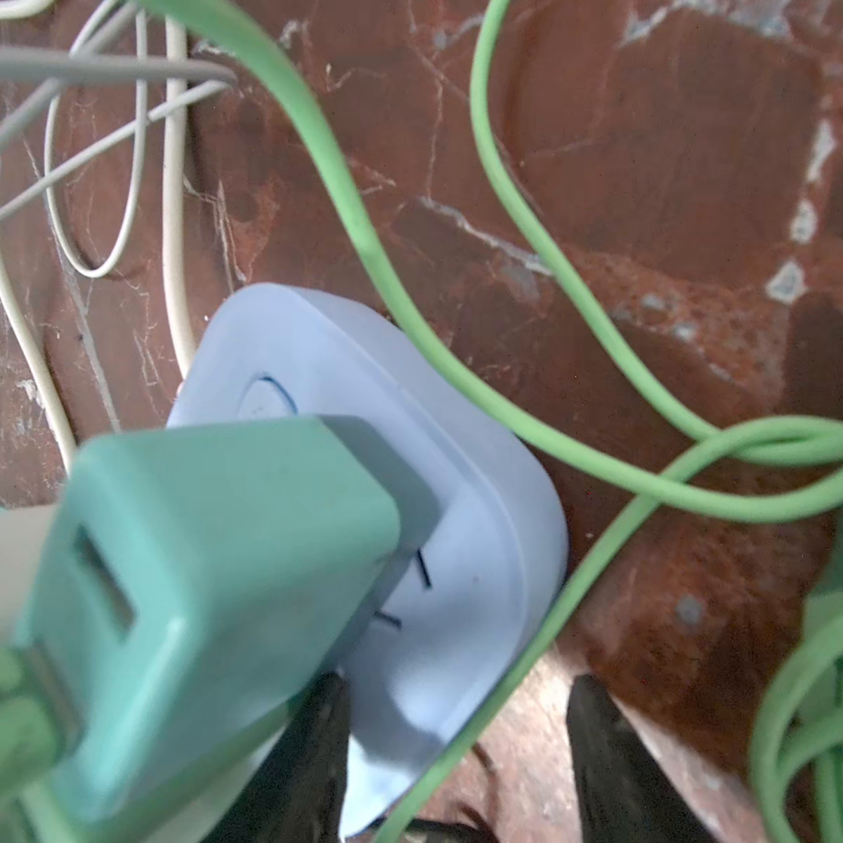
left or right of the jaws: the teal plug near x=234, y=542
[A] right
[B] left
B
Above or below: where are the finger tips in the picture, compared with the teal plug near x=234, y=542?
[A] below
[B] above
A
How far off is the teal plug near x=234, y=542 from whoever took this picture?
5 centimeters
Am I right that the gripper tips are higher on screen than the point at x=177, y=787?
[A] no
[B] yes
B
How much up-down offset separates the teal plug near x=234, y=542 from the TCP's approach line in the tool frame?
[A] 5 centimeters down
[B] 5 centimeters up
B
